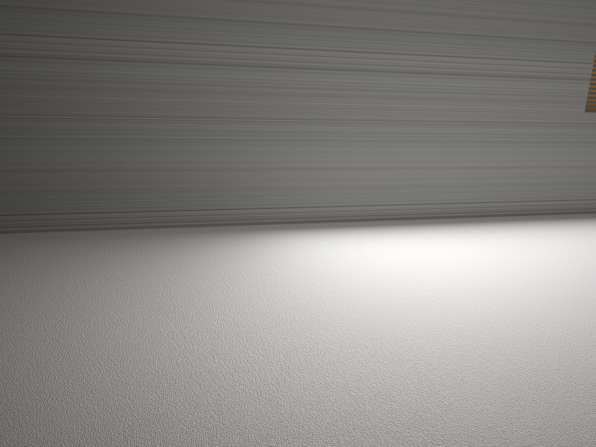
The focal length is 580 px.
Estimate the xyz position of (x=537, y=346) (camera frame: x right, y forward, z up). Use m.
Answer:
(0.88, 2.17, -0.45)

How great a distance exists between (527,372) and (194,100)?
193cm

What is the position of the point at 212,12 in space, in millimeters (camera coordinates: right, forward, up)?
(-421, 2752, 1037)

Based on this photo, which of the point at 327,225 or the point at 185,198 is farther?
the point at 327,225

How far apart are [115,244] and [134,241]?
0.31ft

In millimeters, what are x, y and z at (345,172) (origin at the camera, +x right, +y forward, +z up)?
(268, 3232, 287)

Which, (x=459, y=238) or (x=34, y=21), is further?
(x=459, y=238)

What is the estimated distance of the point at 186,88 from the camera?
2846 mm

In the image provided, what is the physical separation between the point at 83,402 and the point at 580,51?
3220 millimetres

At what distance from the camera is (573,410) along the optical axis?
1.82 m

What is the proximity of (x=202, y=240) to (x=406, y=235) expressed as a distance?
111cm

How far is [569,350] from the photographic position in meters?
2.16

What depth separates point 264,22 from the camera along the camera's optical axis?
9.30ft

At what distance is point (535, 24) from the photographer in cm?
323

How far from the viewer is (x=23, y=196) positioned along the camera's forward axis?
2.83 m

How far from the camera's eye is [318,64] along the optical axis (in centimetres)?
298

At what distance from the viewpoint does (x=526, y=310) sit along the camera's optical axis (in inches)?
95.5

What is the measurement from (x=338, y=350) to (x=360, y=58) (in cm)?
165

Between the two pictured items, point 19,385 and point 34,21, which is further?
point 34,21

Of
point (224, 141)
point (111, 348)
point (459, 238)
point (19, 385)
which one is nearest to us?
point (19, 385)

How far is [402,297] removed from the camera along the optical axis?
248cm

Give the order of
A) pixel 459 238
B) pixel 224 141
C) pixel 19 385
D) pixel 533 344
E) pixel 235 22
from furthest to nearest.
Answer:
pixel 459 238 > pixel 224 141 > pixel 235 22 > pixel 533 344 > pixel 19 385

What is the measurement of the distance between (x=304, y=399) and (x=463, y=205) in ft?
6.82
